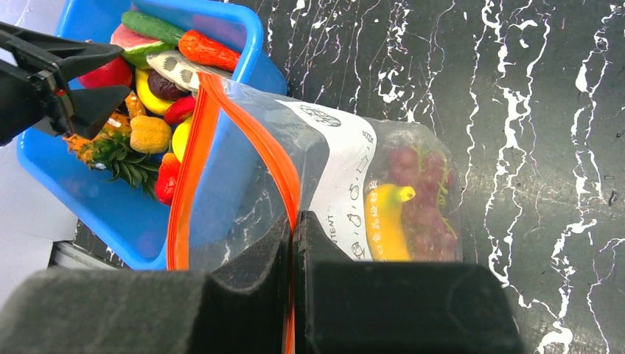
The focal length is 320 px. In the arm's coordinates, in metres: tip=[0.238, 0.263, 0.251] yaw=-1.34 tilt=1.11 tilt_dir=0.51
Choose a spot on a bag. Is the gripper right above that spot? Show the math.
Bag: at (352, 167)
Where the gripper would land: (401, 225)
Error right in the image: about 0.019 m, after correcting for the viewing angle (in raw pixels, the point is left of the landing spot)
Error up in the image: about 0.027 m
Image right, in the arm's axes = (cos(yaw), sin(yaw)) = (cos(-1.34), sin(-1.34)) = (0.229, -0.973)
Image up, in the arm's axes = (-sin(yaw), cos(yaw)) = (0.973, 0.229)
Move = error right * image right + error up * image up = 0.019 * (0.229, -0.973) + 0.027 * (0.973, 0.229) = (0.031, -0.012) m
Goal = tip + move = (0.238, 0.263) + (0.031, -0.012) = (0.269, 0.251) m
Distance to move = sqrt(0.031^2 + (-0.012)^2) = 0.033 m
Lined up (within 0.02 m)? 0.033 >= 0.02, so no
